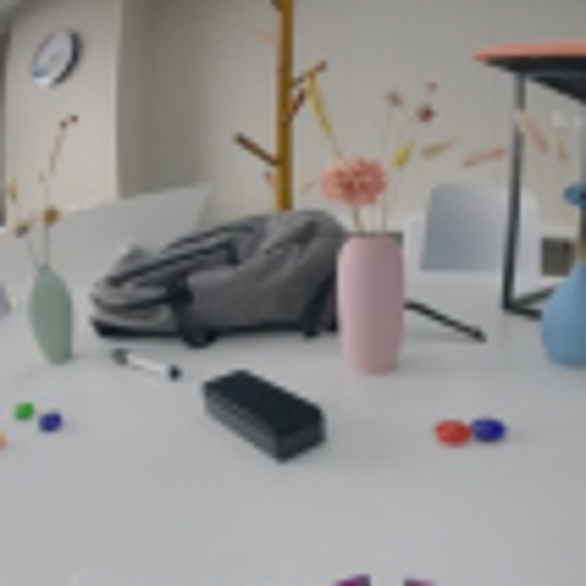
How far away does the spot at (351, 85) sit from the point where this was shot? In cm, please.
It's roughly 259.3cm from the lens.
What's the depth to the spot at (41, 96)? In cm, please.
Estimated at 254.1cm.
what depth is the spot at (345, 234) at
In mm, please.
722mm from the camera.
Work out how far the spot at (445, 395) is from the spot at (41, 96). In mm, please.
Looks like 3085mm.
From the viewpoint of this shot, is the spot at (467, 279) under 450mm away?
No
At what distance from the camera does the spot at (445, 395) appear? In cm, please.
That's 48.4cm.
